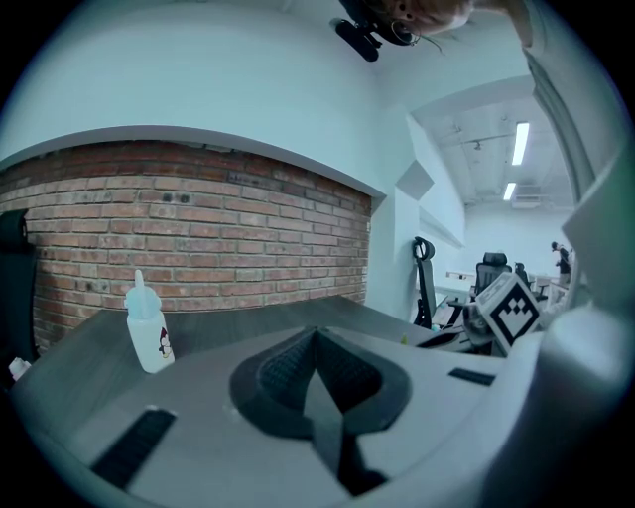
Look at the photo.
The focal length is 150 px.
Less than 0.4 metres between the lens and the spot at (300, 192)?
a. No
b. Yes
a. No
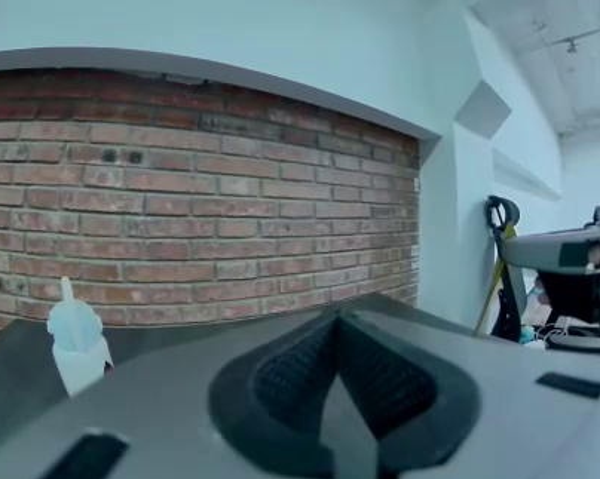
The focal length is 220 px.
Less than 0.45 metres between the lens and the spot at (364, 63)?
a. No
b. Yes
a. No
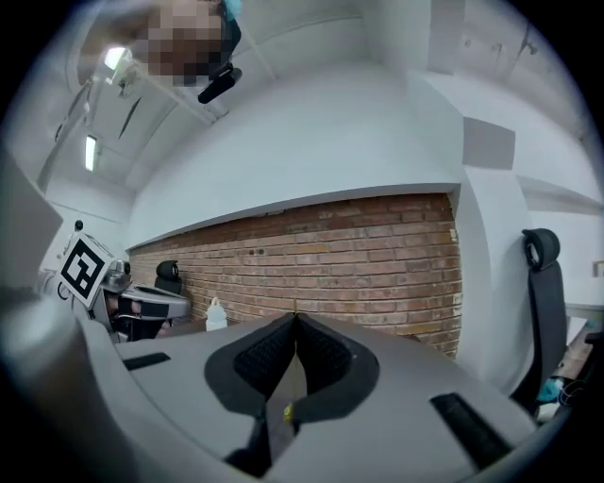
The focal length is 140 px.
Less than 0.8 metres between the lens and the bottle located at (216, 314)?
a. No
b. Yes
b. Yes
